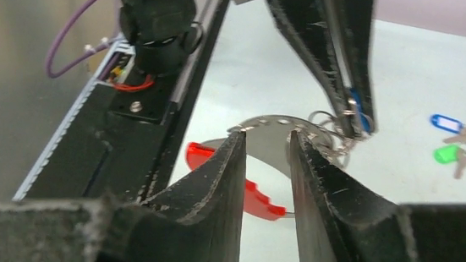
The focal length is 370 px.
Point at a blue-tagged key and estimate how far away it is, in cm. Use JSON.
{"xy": [441, 121], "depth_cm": 55.3}
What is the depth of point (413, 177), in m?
0.479
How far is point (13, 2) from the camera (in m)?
0.601
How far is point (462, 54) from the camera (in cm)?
67.3
